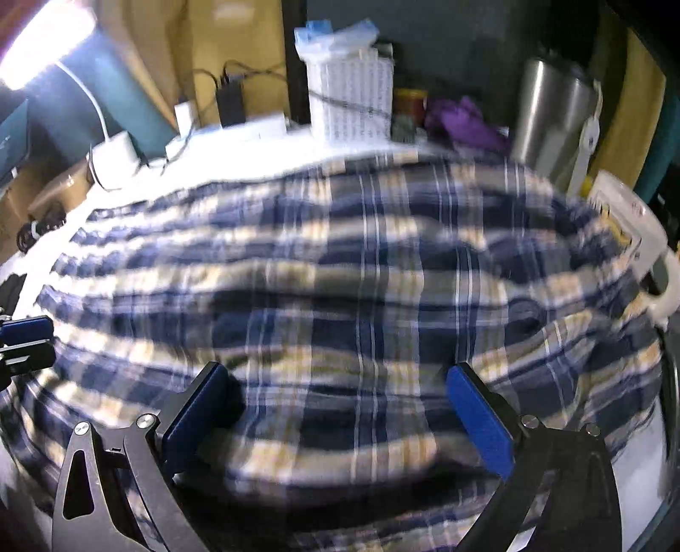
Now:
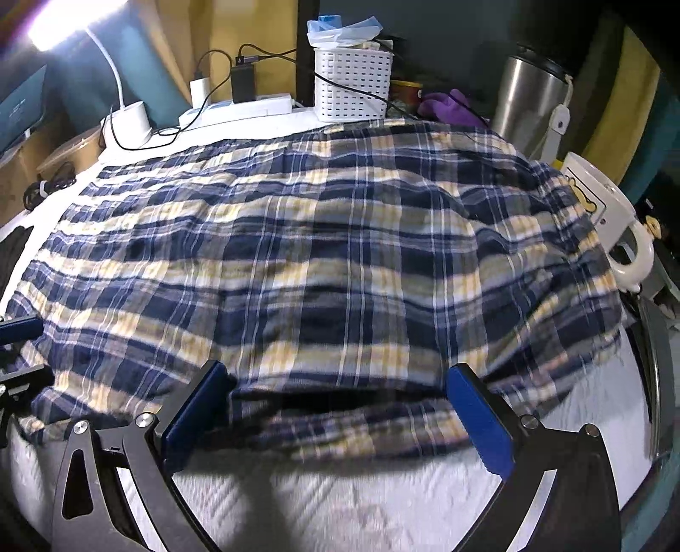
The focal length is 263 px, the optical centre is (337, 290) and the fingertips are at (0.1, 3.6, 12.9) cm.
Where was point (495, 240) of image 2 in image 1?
[530, 312]
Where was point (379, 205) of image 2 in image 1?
[395, 269]
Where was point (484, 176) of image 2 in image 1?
[514, 221]
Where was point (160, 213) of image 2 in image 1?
[136, 283]
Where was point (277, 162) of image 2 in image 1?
[268, 211]
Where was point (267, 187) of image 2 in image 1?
[257, 248]
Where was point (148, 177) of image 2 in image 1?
[133, 226]
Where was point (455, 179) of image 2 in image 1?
[480, 224]
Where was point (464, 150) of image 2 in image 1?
[491, 189]
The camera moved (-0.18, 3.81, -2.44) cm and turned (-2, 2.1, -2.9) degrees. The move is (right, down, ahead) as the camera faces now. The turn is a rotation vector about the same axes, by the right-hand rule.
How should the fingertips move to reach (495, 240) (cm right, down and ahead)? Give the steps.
Match in image 1: (530, 312)
Lens distortion: too large to triangulate
Depth ≈ 12.5 cm
Right of the camera ≈ 8.7 cm
Down from the camera ≈ -2.7 cm
Offset = (right, down, depth) - fingertips = (8.7, -2.7, 12.5) - (0.1, 3.6, 12.9) = (8.6, -6.3, -0.4) cm
If I closed now, would that point be between the fingertips? no
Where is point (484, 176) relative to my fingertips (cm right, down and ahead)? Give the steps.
Match in image 1: (514, 221)
Lens distortion: too large to triangulate
Depth ≈ 14.9 cm
Right of the camera ≈ 10.1 cm
Down from the camera ≈ -7.8 cm
Offset = (right, down, depth) - fingertips = (10.1, -7.8, 14.9) - (0.1, 3.6, 12.9) = (10.0, -11.4, 2.0) cm
If I closed now, would that point be between the fingertips? no
